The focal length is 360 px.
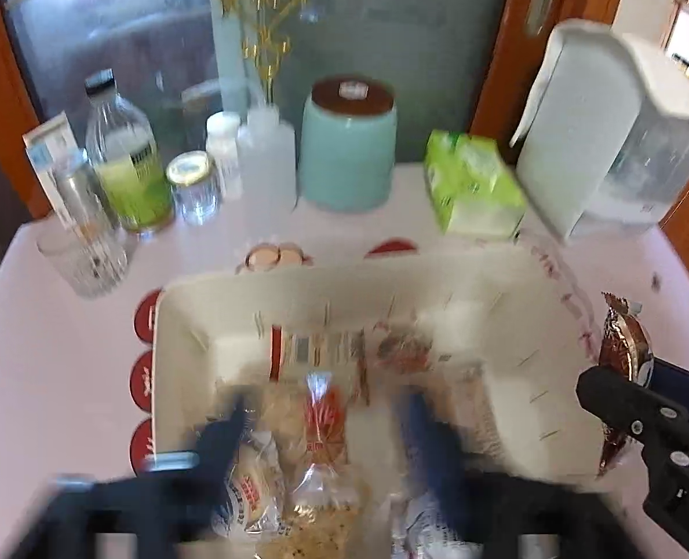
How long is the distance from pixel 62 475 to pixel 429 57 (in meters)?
0.624

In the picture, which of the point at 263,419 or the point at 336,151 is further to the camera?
the point at 336,151

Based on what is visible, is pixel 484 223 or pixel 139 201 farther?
pixel 484 223

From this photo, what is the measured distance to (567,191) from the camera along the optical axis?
0.378 metres

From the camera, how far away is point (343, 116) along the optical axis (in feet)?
1.061

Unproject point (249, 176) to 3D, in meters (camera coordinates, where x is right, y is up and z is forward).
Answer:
(-0.099, 0.111, 0.358)

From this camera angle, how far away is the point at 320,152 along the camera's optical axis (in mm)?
360

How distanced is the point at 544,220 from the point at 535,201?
1.20 inches

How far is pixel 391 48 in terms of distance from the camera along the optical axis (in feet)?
1.236

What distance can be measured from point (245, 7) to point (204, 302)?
317 millimetres

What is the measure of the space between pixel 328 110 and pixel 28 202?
442mm

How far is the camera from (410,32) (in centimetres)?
36.2

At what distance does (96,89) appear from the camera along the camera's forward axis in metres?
0.235

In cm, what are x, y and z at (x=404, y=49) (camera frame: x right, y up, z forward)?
(8.0, 29.3, 38.1)

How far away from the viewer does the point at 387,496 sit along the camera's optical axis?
0.239 metres

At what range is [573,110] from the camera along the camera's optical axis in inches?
12.92
